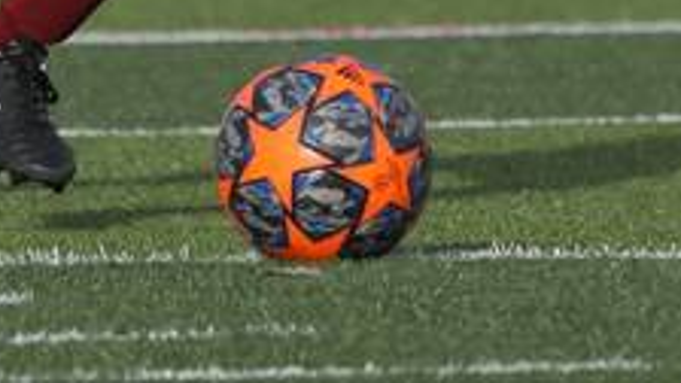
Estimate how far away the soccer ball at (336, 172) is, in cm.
1221.1
